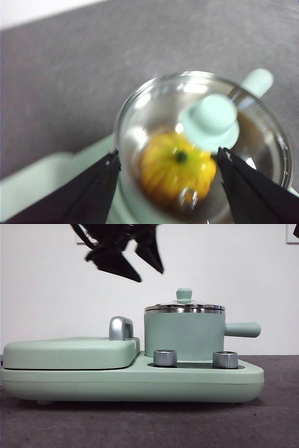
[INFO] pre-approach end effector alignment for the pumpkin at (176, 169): 0.2 inches right and 2.6 inches down
